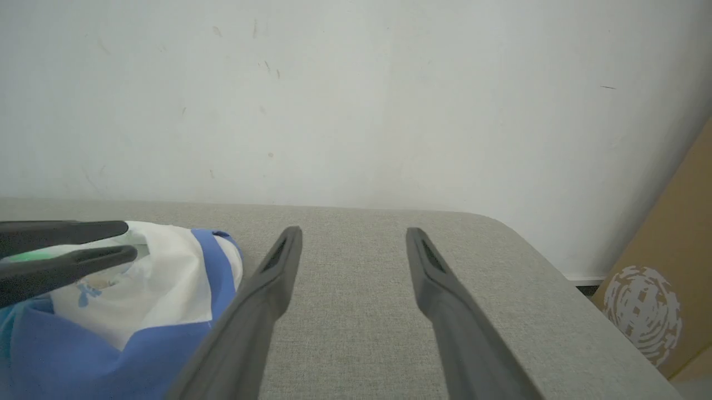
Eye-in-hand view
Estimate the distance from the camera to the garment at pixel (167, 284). 18.1 centimeters.
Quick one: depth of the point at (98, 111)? 49.6 centimeters.
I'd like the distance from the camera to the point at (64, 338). 14.6 centimeters.
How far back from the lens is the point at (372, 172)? 58.3 centimeters.
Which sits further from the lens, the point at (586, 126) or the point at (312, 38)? The point at (586, 126).
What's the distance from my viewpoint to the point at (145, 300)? 17.2 centimeters.
